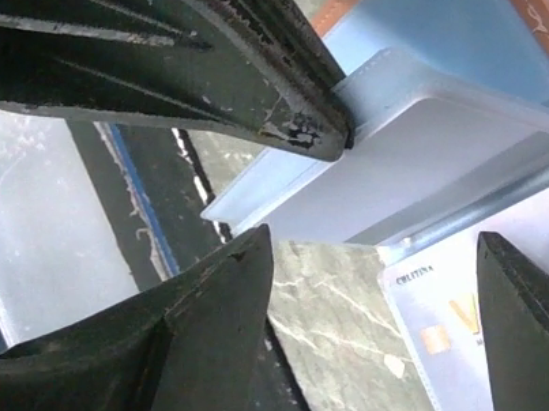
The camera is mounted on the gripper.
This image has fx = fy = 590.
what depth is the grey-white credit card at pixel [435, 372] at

19 centimeters

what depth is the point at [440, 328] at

19 centimeters

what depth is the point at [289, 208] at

15 centimeters

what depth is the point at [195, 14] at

11 centimeters

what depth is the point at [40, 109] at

13 centimeters

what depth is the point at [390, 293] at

20 centimeters

